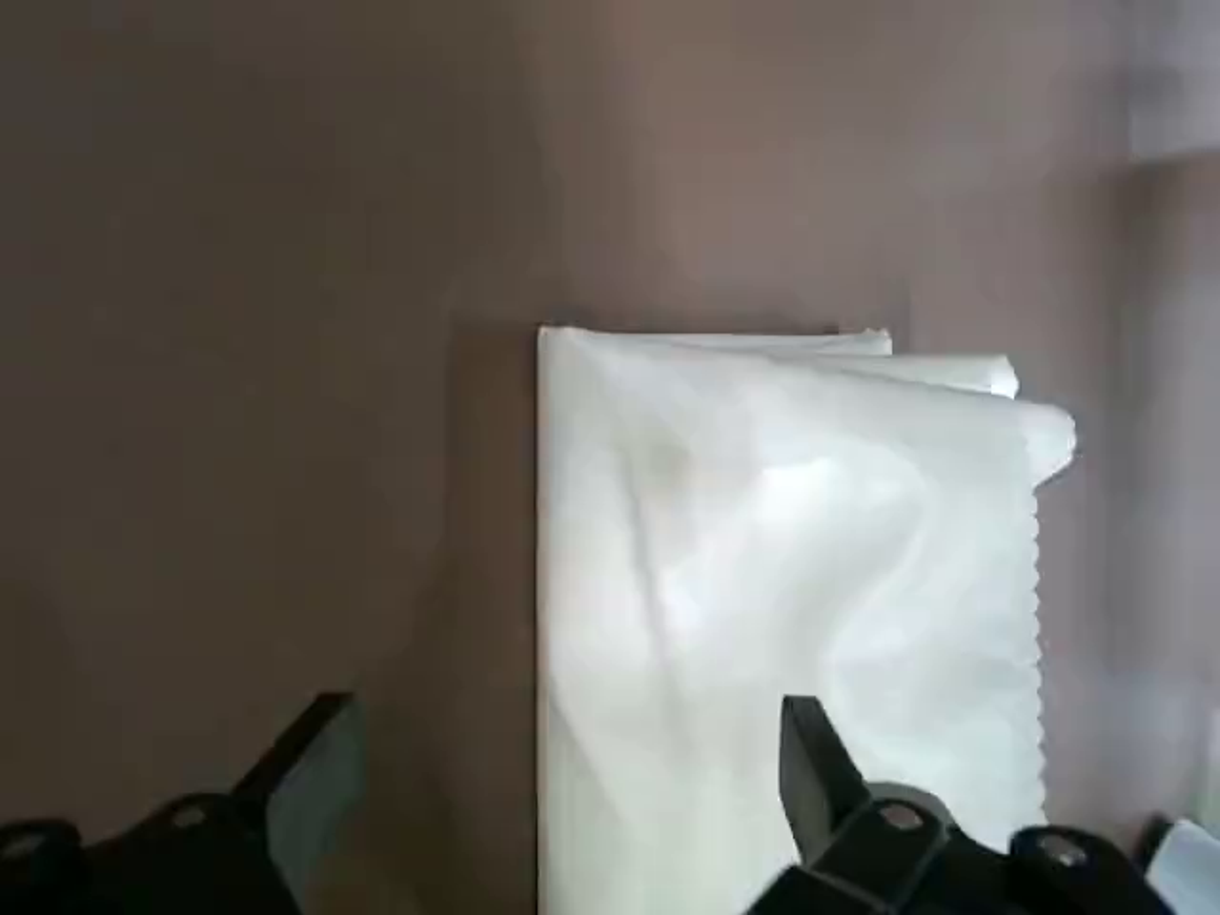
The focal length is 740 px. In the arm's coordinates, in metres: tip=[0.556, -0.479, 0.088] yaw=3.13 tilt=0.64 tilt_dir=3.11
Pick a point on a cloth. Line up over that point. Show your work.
Cloth: pixel (784, 609)
Spot straight below the gripper: (427, 605)
Offset right in the image ≈ 0.085 m
Offset up in the image ≈ 0.000 m
Image right, in the arm's axes = (cos(yaw), sin(yaw)) = (cos(3.13), sin(3.13)) = (-1.000, 0.012)
Image up, in the arm's axes = (-sin(yaw), cos(yaw)) = (-0.012, -1.000)
Move = offset right × image right + offset up × image up = 0.085 × (-1.000, 0.012) + 0.000 × (-0.012, -1.000) = (-0.085, 0.001) m
Goal = tip + move = (0.556, -0.479) + (-0.085, 0.001) = (0.471, -0.478) m
Length of the move = √((-0.085)² + 0.001²) = 0.085 m
Lined up to begin with (within 0.02 m)? 0.085 ≥ 0.02, so no
